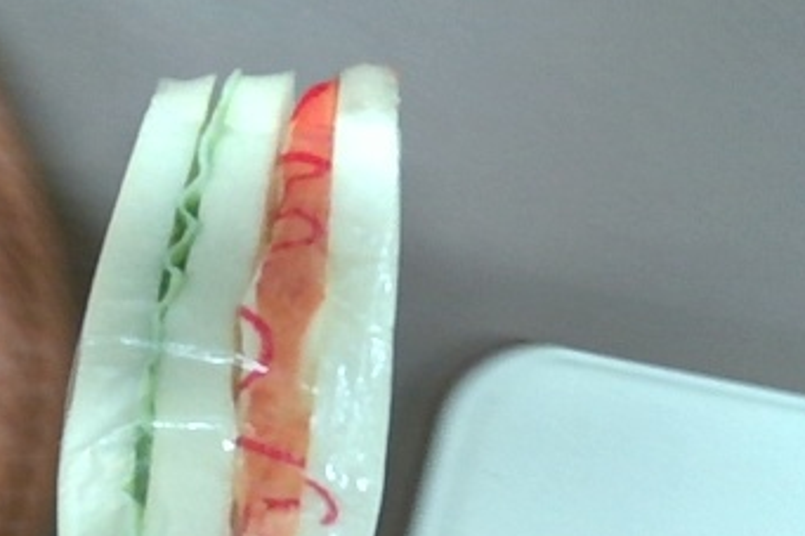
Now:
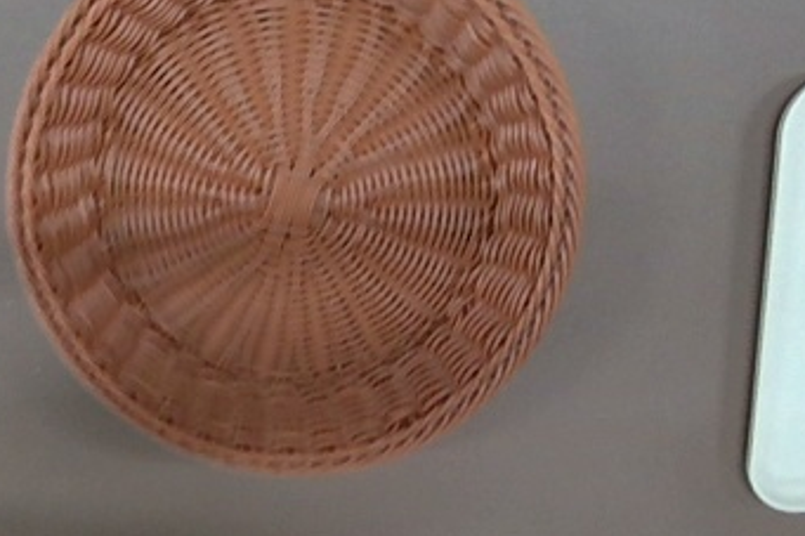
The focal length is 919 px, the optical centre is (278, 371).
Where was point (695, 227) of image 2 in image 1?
hidden
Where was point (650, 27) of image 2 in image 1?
hidden
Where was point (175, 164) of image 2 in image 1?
out of view
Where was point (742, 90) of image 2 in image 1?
[405, 334]
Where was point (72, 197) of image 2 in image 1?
out of view
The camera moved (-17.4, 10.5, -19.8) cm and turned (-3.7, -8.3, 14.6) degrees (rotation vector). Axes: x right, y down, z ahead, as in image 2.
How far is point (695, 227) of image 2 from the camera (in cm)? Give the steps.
In image 1: hidden, so can't triangulate
Estimated depth: about 52.1 cm
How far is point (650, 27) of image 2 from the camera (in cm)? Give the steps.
In image 1: hidden, so can't triangulate
Estimated depth: about 48.6 cm
